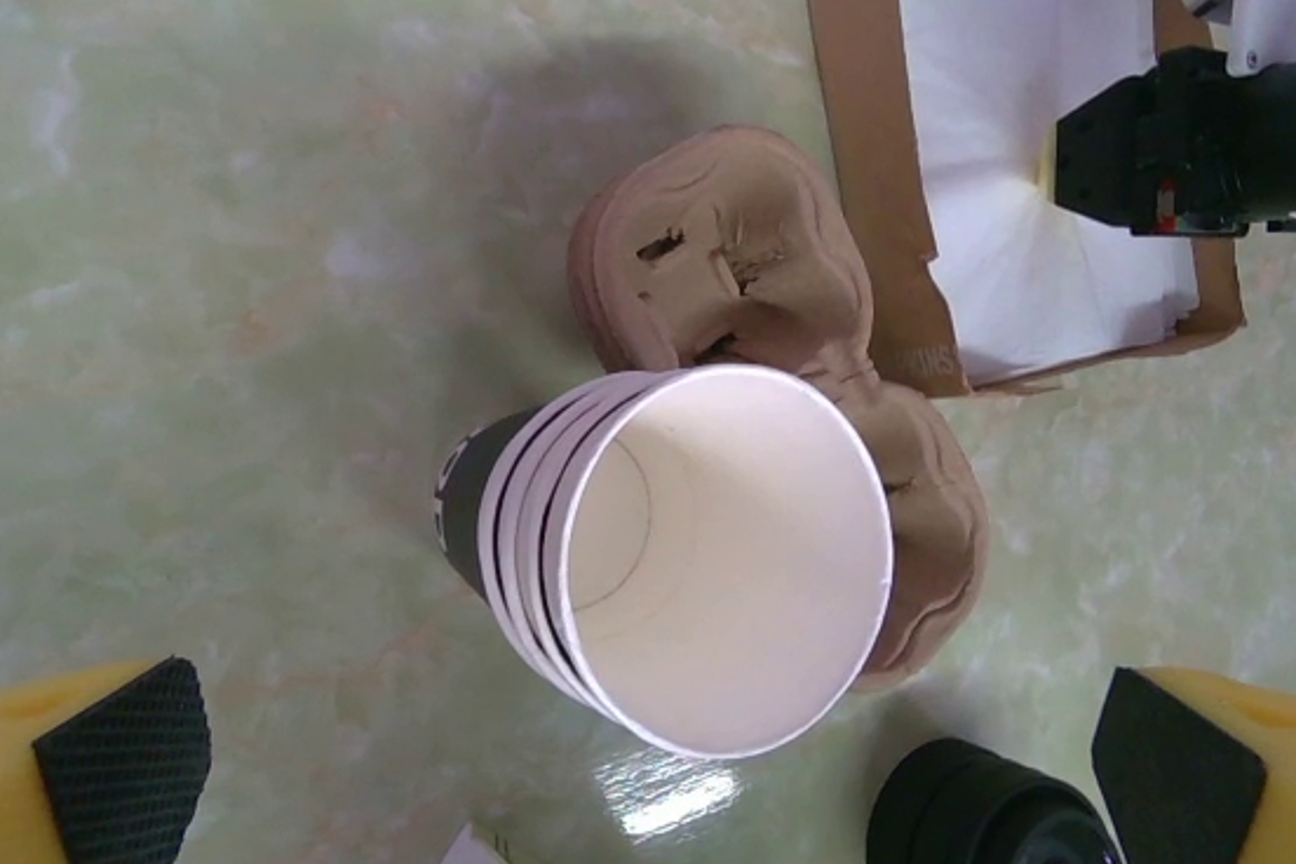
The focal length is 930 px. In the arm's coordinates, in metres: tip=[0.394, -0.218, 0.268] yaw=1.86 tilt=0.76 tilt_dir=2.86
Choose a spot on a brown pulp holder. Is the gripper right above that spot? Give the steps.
Brown pulp holder: pixel (717, 257)
Where the gripper would land: (317, 518)
Gap right in the image: about 0.145 m
Gap up in the image: about 0.103 m
Image right, in the arm's axes = (cos(yaw), sin(yaw)) = (cos(1.86), sin(1.86)) = (-0.285, 0.958)
Image up, in the arm's axes = (-sin(yaw), cos(yaw)) = (-0.958, -0.285)
Move = gap right * image right + gap up * image up = 0.145 * (-0.285, 0.958) + 0.103 * (-0.958, -0.285) = (-0.140, 0.110) m
New position = tip + move = (0.394, -0.218) + (-0.140, 0.110) = (0.254, -0.108) m
Distance to move = sqrt((-0.140)^2 + 0.110^2) = 0.178 m
Lined up (within 0.02 m)? 0.178 >= 0.02, so no
